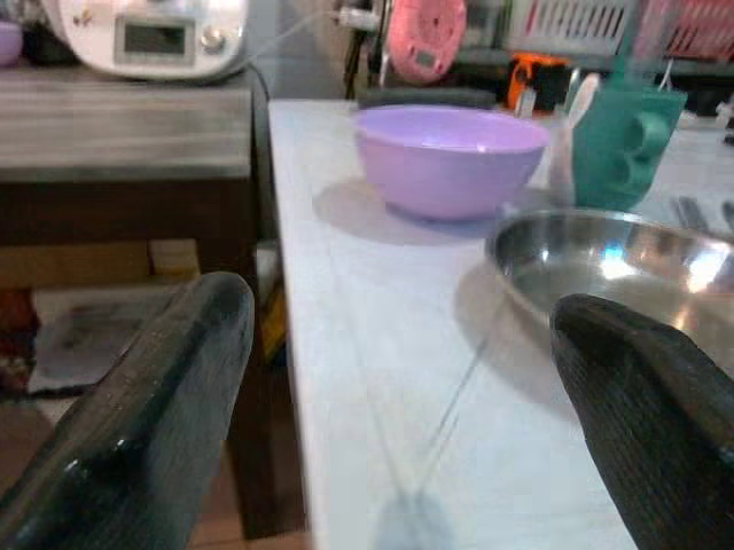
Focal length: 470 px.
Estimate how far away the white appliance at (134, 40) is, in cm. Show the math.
Physical size ≈ 26.2 cm
Edges: (68, 40), (243, 40)
Size in pixels = 243 - 68 = 175 px
Depth = focal length * physical size / size in pixels = 470 * 26.2 / 175 = 70.4 cm
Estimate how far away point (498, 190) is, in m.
0.296
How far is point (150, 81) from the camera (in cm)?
75.3
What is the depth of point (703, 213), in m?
0.399
